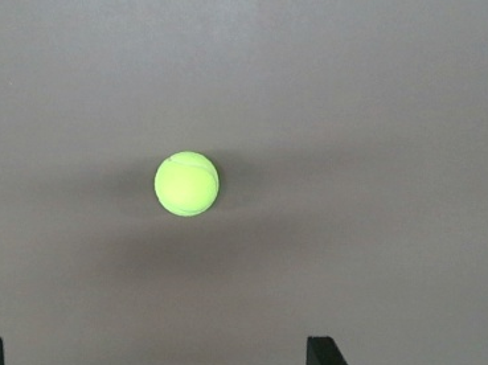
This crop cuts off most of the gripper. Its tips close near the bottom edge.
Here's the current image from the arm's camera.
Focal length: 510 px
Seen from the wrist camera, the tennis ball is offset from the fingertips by 8 mm to the right.
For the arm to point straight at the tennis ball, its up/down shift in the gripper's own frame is 6 mm up.
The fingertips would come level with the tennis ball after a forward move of 317 mm.
